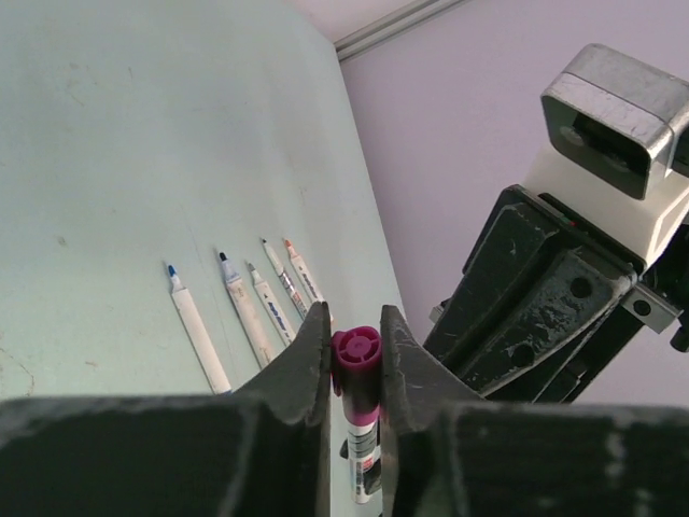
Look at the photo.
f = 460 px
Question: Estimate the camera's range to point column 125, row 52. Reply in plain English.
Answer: Point column 125, row 52 is at a depth of 38.1 centimeters.

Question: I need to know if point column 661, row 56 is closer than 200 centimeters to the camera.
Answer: yes

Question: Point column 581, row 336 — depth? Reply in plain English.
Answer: The estimated depth of point column 581, row 336 from the camera is 16.9 centimeters.

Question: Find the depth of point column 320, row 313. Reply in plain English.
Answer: Point column 320, row 313 is at a depth of 13.2 centimeters.

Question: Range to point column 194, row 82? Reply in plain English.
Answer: In camera coordinates, point column 194, row 82 has a depth of 44.8 centimeters.

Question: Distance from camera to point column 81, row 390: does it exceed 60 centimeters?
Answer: no

